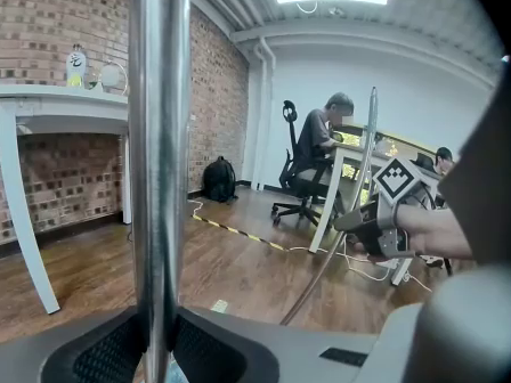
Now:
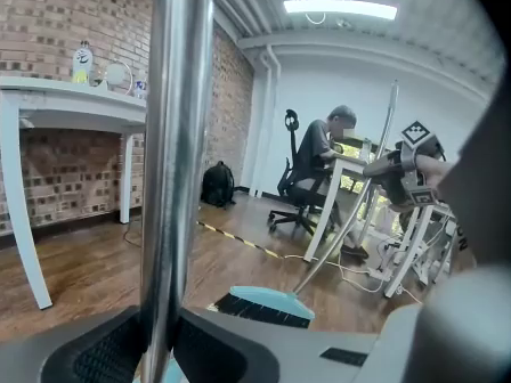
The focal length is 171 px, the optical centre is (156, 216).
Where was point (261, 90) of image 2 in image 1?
[257, 83]
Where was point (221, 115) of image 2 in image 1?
[219, 110]
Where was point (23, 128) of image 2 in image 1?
[21, 135]
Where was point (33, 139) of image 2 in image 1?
[32, 145]
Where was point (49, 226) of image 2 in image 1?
[53, 230]
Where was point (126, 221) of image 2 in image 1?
[129, 222]
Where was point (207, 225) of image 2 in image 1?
[210, 221]
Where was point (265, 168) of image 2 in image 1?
[265, 160]
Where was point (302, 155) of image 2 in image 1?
[302, 146]
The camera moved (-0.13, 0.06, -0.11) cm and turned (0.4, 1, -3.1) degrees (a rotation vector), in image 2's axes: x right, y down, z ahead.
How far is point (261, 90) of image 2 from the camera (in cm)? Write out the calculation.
Match in image 1: (257, 83)
Lens distortion: too large to triangulate
Estimated depth: about 246.1 cm
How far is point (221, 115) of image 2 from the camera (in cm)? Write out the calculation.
Match in image 1: (219, 110)
Lens distortion: too large to triangulate
Estimated depth: about 203.8 cm
